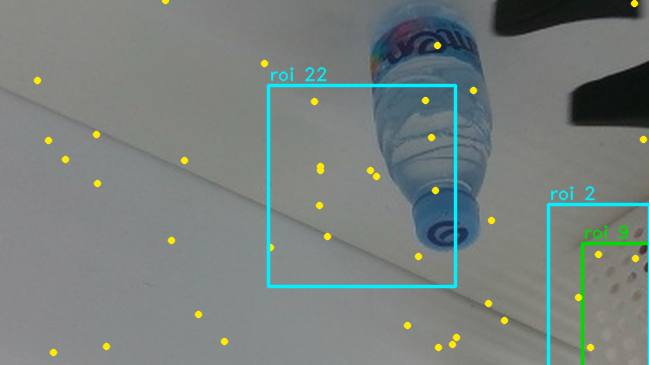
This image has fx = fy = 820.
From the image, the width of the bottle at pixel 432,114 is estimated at 2.4 inches.
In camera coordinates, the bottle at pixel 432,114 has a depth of 17.2 inches.
